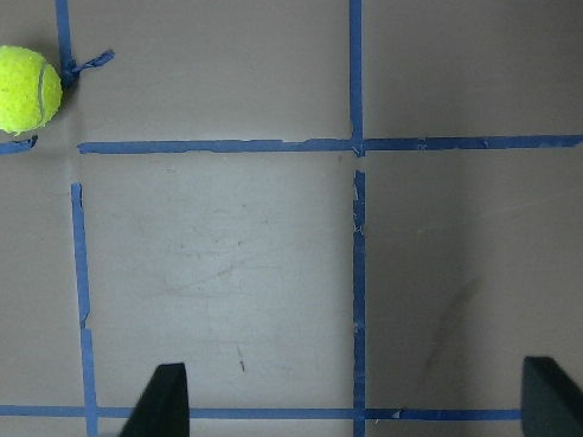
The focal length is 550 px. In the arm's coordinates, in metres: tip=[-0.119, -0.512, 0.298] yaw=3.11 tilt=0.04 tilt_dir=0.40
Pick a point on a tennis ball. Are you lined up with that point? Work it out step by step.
Tennis ball: at (13, 88)
Going straight down, the gripper lands at: (335, 202)
Gap right in the image ≈ -0.236 m
Gap up in the image ≈ 0.096 m
Image right, in the arm's axes = (cos(yaw), sin(yaw)) = (cos(3.11), sin(3.11)) = (-1.000, 0.032)
Image up, in the arm's axes = (-sin(yaw), cos(yaw)) = (-0.032, -1.000)
Move = gap right × image right + gap up × image up = -0.236 × (-1.000, 0.032) + 0.096 × (-0.032, -1.000) = (0.233, -0.104) m
Goal = tip + move = (-0.119, -0.512) + (0.233, -0.104) = (0.114, -0.616) m
Distance to move = √(0.233² + (-0.104)²) = 0.255 m
Lined up (within 0.02 m)? 0.255 ≥ 0.02, so no
